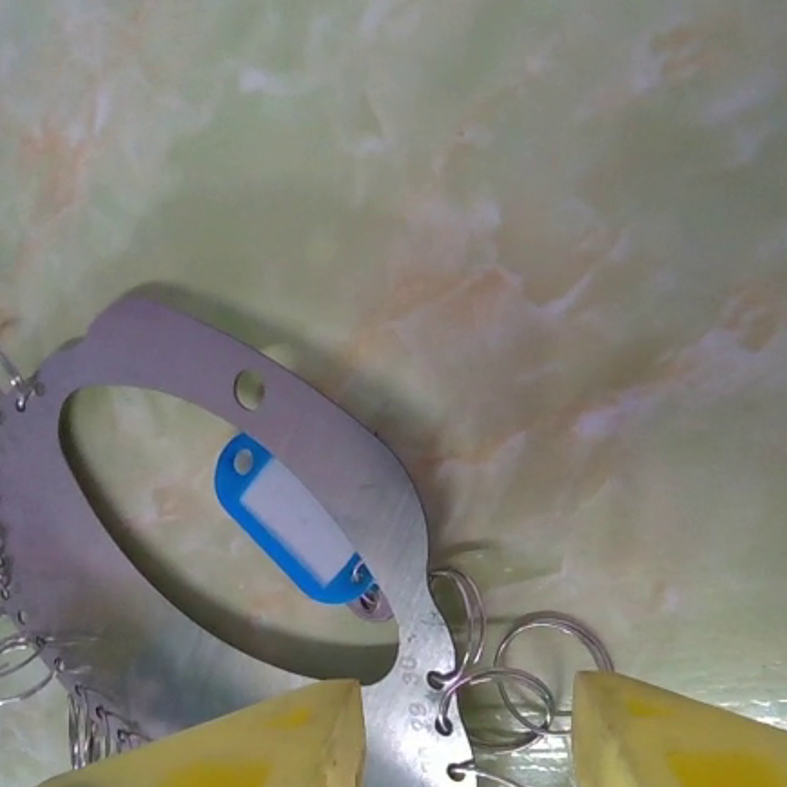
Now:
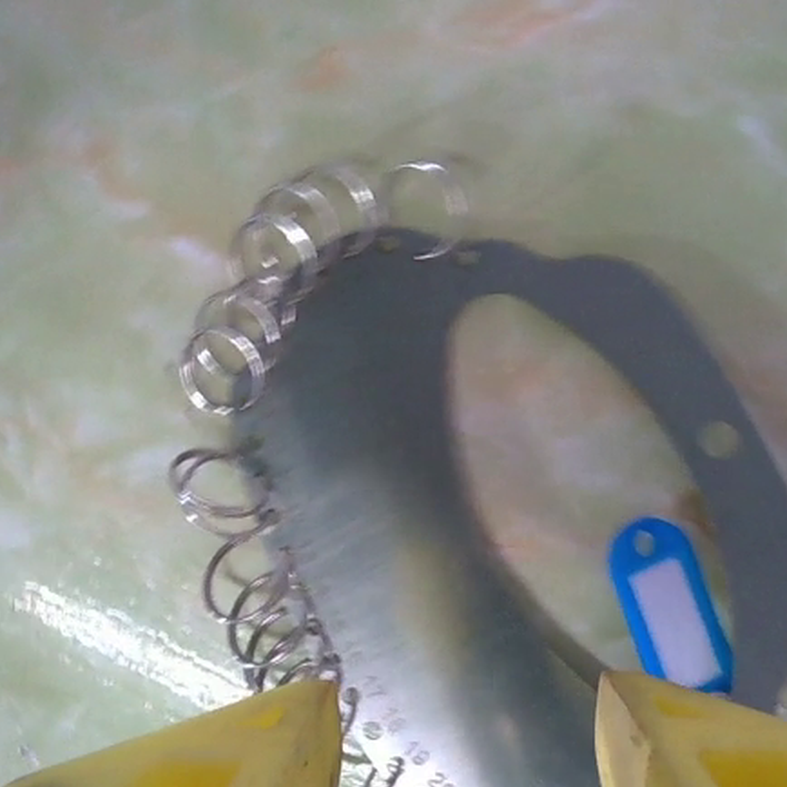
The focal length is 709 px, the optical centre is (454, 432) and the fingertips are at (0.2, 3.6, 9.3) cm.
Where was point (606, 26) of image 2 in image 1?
[116, 115]
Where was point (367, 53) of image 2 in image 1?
[13, 285]
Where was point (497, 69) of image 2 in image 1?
[81, 216]
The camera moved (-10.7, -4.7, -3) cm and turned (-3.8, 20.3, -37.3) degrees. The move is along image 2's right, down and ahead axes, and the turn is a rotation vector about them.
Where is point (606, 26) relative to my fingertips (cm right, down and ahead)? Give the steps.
Same point in image 1: (116, 115)
Lens distortion: small
With the camera's turn undone = (116, 115) rotated by (3.8, -20.3, 37.3) degrees = (113, -283)
Disparity in x = 113 - 606 = -493 px
Pixels from centre = 113 - 454 = -341 px
Depth = (focal length * move right - pixels from centre * move ahead) / disparity = (709 * (-10.7) - (-341) * (-3)) / (-493) = (-7586.3 - 1023) / (-493) = -8609.3 / (-493) = 17.5 cm
Right of the camera ≈ 3.8 cm
Down from the camera ≈ -10.2 cm
From the fingertips = (right, down, depth) - fingertips = (3.8, -10.2, 17.5) - (0.2, 3.6, 9.3) = (3.6, -13.8, 8.2) cm
Between the fingers? no
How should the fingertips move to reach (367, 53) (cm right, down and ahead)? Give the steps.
Same point in image 1: (13, 285)
Lens distortion: small
With the camera's turn undone = (13, 285) rotated by (3.8, -20.3, 37.3) degrees = (-159, -240)
Disparity in x = -159 - 367 = -526 px
Pixels from centre = -159 - 454 = -613 px
Depth = (focal length * move right - pixels from centre * move ahead) / disparity = (709 * (-10.7) - (-613) * (-3)) / (-526) = (-7586.3 - 1839) / (-526) = -9425.3 / (-526) = 17.9 cm
Right of the camera = (x - centre x) * depth / focal length = (367 - 454) * 17.9 / 709 = -2.2 cm
Down from the camera = (y - centre y) * depth / focal length = (53 - 432) * 17.9 / 709 = -9.6 cm
From the fingertips = (right, down, depth) - fingertips = (-2.2, -9.6, 17.9) - (0.2, 3.6, 9.3) = (-2.4, -13.2, 8.6) cm
Between the fingers? no
